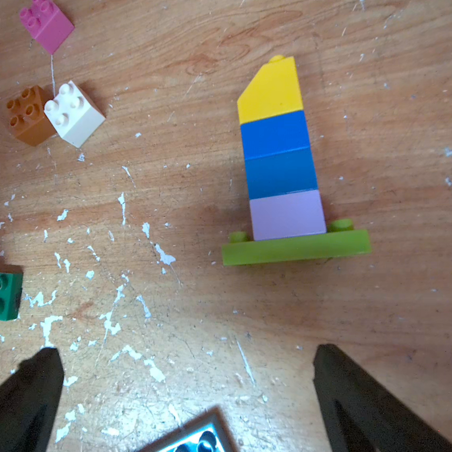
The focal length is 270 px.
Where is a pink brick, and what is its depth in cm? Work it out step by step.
Position in the image: (47, 22)
Opposite edges: (31, 35), (59, 9)
Size in pixels = sqrt((59 - 31)^2 + (35 - 9)^2) = 38 px
Actual size ≈ 3.3 cm
Distance from the camera = focal length * actual size / size in pixels = 270 * 3.3 / 38 = 23.4 cm
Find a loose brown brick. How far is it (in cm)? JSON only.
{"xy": [26, 116], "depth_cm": 20.7}
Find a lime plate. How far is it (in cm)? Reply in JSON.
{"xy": [295, 251], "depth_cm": 12.3}
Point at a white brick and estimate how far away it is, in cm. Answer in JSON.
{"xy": [74, 113], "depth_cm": 19.7}
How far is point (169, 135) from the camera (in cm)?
19.2
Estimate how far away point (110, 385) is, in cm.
17.1
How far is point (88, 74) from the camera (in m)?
0.227
